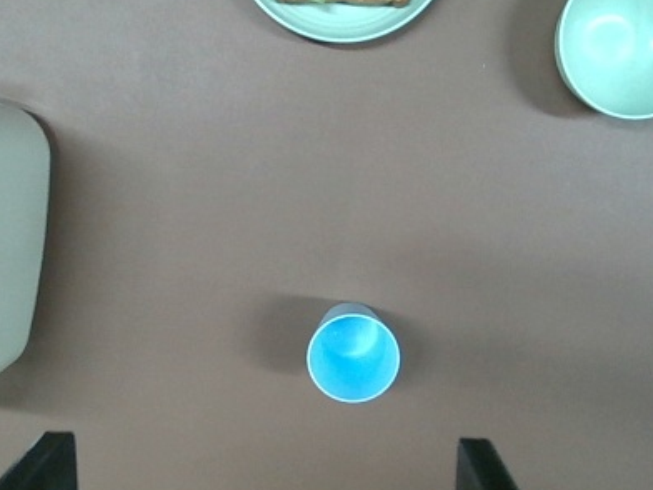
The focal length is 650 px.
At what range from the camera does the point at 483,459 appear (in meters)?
0.139

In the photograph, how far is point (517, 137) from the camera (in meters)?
0.601

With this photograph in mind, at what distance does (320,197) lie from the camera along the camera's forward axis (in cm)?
60.4

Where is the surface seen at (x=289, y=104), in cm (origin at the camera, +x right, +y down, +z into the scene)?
(-3.5, -12.9, 58.9)

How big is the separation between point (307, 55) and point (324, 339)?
264 millimetres

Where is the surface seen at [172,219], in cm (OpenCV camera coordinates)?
(-14.5, -2.5, 60.2)

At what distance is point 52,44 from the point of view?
57.2 cm

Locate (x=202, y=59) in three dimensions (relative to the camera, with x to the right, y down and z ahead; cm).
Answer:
(-11.3, -16.9, 57.9)

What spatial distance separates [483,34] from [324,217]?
22.2cm

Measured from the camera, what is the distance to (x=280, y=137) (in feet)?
1.946

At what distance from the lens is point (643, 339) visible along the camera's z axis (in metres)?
0.637

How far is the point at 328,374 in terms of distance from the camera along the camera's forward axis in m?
0.579

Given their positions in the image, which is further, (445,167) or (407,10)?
(445,167)

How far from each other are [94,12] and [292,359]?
37.0 cm

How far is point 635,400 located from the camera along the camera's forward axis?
64.8 centimetres

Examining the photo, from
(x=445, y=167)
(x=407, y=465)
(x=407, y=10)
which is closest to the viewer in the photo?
(x=407, y=10)

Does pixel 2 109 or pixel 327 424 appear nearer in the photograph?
pixel 2 109

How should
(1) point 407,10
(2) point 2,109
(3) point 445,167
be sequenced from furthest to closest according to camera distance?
(3) point 445,167 → (1) point 407,10 → (2) point 2,109

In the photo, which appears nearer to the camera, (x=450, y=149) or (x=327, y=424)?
(x=450, y=149)

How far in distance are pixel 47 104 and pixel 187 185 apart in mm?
147

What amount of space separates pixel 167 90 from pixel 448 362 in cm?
37.1

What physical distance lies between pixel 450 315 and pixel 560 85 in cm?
23.7

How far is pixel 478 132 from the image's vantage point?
0.599 m
